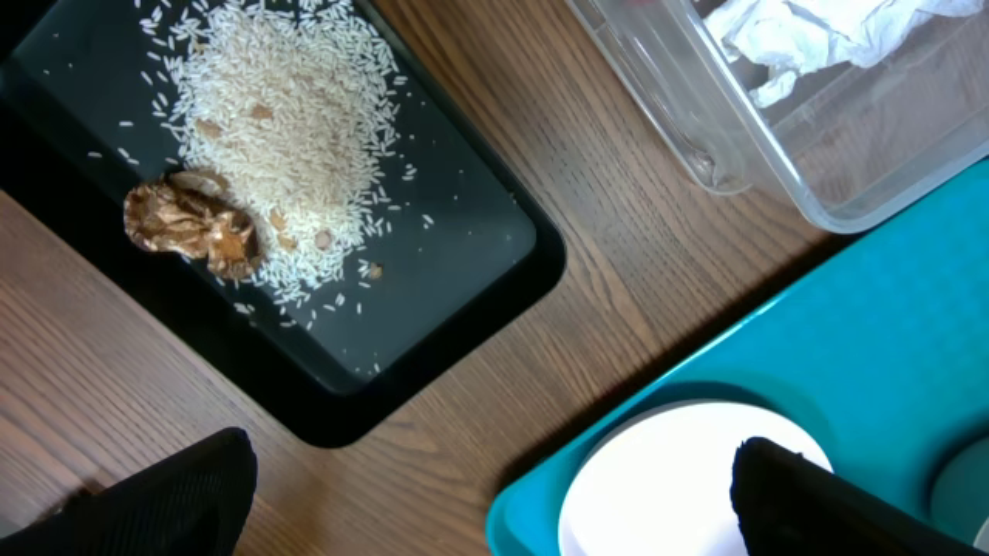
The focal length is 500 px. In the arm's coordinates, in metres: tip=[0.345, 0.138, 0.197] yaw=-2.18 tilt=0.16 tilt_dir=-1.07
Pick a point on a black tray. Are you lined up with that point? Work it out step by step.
Black tray: at (472, 269)
Going straight down, the gripper lands at: (470, 229)
Error right in the picture ≈ 0.001 m
Error up in the picture ≈ -0.024 m
Picture right, in the arm's axes = (cos(yaw), sin(yaw)) = (cos(-2.18), sin(-2.18)) = (-0.572, -0.820)
Picture up, in the arm's axes = (-sin(yaw), cos(yaw)) = (0.820, -0.572)
Move = error right × picture right + error up × picture up = 0.001 × (-0.572, -0.820) + (-0.024) × (0.820, -0.572) = (-0.020, 0.013) m
Target = tip + move = (0.345, 0.138) + (-0.020, 0.013) = (0.325, 0.151) m
Distance to move = √((-0.020)² + 0.013²) = 0.024 m
Lined up (within 0.02 m)? 0.024 ≥ 0.02, so no
